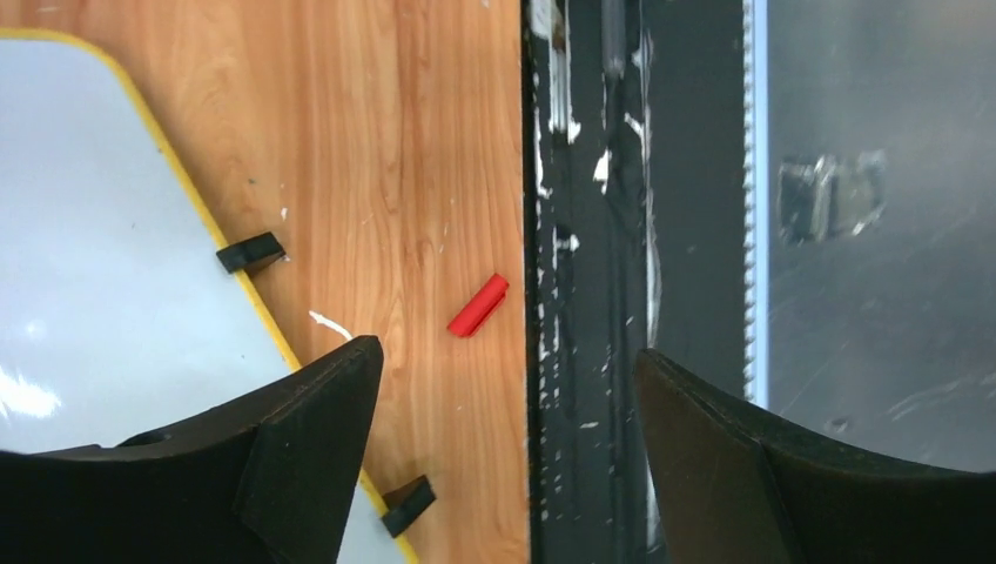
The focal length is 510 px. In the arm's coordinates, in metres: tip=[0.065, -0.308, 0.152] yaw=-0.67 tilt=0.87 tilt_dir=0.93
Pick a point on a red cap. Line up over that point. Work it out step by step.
Red cap: at (477, 304)
Where the gripper would land: (516, 317)
Offset right in the image ≈ -0.021 m
Offset up in the image ≈ 0.007 m
Image right, in the arm's axes = (cos(yaw), sin(yaw)) = (cos(-0.67), sin(-0.67)) = (0.784, -0.621)
Image up, in the arm's axes = (-sin(yaw), cos(yaw)) = (0.621, 0.784)
Move = offset right × image right + offset up × image up = -0.021 × (0.784, -0.621) + 0.007 × (0.621, 0.784) = (-0.012, 0.019) m
New position = tip + move = (0.065, -0.308) + (-0.012, 0.019) = (0.053, -0.289) m
Length of the move = √((-0.012)² + 0.019²) = 0.022 m
Lined up to begin with (within 0.02 m)? 0.022 ≥ 0.02, so no
